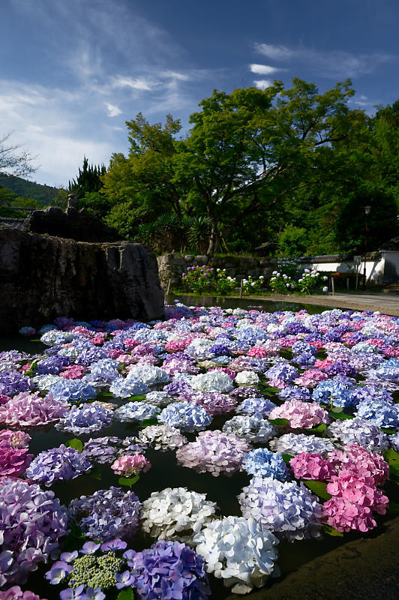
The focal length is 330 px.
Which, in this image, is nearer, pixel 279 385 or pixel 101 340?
pixel 279 385

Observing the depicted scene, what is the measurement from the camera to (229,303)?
33.4 ft

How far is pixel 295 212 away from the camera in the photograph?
2931 centimetres

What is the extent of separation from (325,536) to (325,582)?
0.24 metres

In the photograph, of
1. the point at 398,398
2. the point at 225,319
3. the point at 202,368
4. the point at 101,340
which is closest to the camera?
the point at 398,398

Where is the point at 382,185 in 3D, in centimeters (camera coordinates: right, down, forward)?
(1262, -790, 2248)

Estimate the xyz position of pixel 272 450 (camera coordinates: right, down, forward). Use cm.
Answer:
(48, 98, 212)

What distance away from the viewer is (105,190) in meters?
25.0

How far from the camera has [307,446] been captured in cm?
206

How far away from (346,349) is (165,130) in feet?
64.6

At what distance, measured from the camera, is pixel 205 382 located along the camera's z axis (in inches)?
122

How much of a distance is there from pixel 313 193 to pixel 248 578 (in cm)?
2222

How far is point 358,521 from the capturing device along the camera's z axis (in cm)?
147

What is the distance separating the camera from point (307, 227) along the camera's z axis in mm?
29578

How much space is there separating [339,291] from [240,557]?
58.2ft

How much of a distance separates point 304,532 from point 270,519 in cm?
17

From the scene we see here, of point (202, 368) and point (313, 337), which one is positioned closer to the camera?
point (202, 368)

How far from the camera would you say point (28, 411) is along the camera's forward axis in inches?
94.7

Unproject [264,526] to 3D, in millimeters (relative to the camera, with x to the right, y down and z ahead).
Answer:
(288, 1007, 1444)

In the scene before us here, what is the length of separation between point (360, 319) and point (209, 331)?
3528 mm

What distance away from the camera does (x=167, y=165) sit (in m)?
18.3

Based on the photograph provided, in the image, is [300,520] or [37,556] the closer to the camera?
[37,556]

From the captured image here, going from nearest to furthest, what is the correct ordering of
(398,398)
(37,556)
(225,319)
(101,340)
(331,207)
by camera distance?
1. (37,556)
2. (398,398)
3. (101,340)
4. (225,319)
5. (331,207)
